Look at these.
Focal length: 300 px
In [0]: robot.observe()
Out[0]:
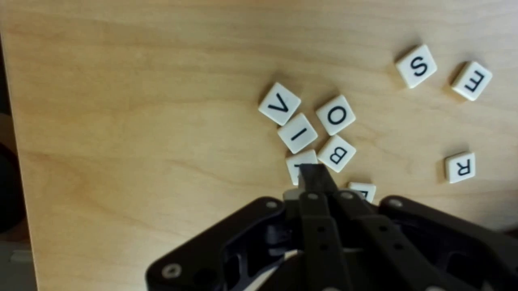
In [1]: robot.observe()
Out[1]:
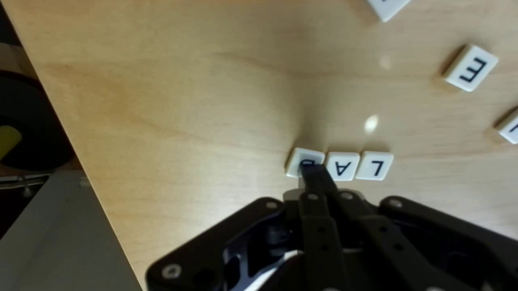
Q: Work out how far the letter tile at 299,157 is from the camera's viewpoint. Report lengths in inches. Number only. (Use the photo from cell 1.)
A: 6.6
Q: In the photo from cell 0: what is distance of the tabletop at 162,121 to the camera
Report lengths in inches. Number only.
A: 6.5
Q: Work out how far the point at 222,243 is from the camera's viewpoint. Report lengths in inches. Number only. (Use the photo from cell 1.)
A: 3.8
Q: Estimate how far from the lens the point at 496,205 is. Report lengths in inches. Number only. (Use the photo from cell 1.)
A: 8.4
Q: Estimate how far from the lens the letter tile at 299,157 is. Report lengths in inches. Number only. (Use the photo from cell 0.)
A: 7.2
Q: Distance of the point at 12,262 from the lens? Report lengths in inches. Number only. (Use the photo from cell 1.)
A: 30.4
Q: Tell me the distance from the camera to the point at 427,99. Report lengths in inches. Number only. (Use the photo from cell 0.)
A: 7.2
